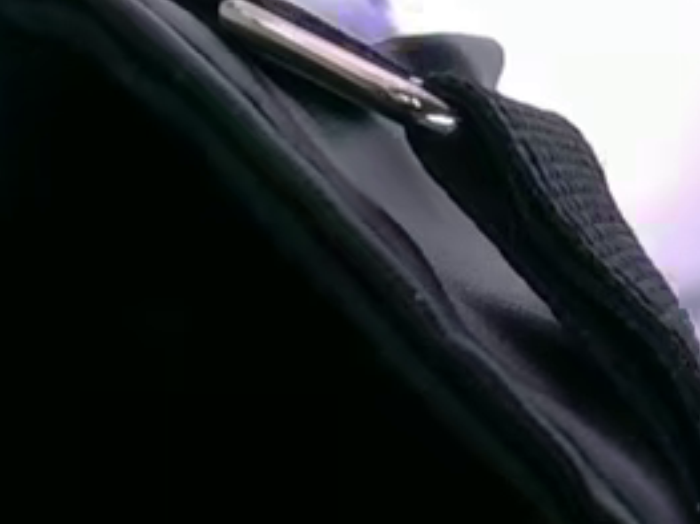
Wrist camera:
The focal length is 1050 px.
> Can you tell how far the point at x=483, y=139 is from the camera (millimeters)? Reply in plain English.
Along the camera's viewing axis, the point at x=483, y=139 is 88 mm out.
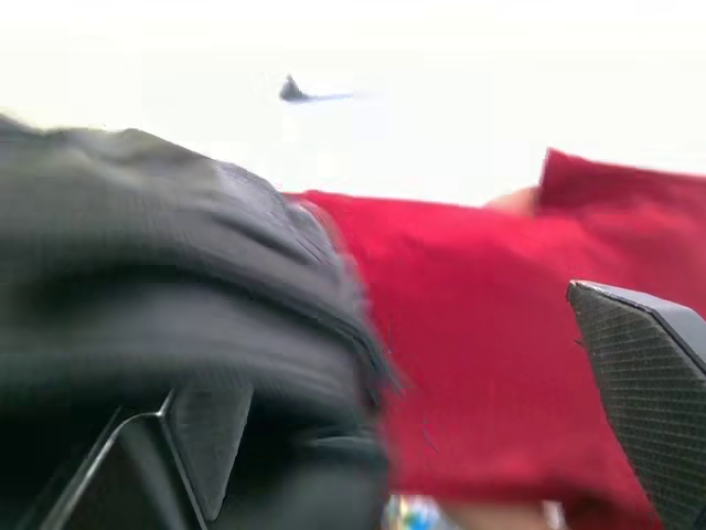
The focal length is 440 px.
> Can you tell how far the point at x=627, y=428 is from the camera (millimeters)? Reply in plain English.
Along the camera's viewing axis, the point at x=627, y=428 is 82 mm out.
